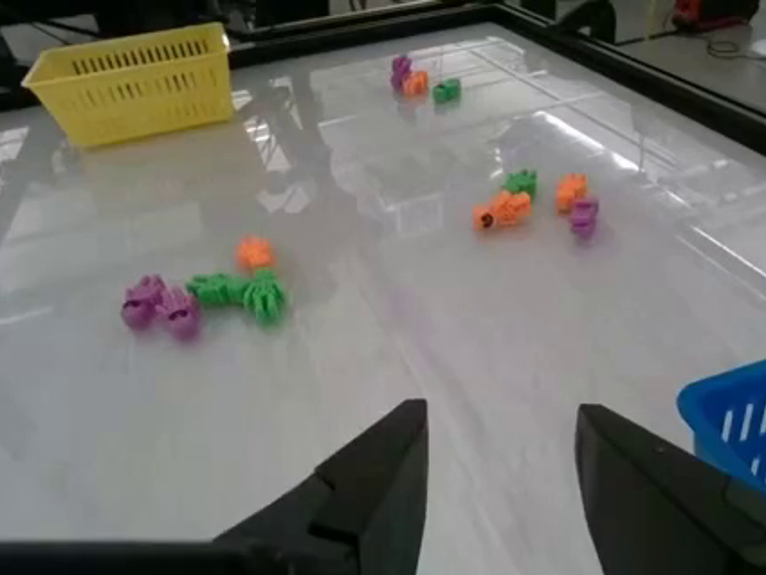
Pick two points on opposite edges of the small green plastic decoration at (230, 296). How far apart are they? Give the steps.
Real span ≈ 5.9 cm
Opposite edges: (195, 296), (285, 296)
Span in pixels = 285 − 195 = 90 px
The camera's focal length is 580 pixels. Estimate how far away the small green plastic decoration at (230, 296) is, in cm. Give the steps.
Distance = focal length × real span ÷ span in pixels = 580 × 5.9 ÷ 90 = 38.0 cm
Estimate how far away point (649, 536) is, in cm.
7.2
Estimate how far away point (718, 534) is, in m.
0.059
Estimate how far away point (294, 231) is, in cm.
45.3
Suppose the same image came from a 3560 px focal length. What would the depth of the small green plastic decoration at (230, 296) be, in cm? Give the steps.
Distance = focal length × real span ÷ span in pixels = 3560 × 5.9 ÷ 90 = 233.4 cm
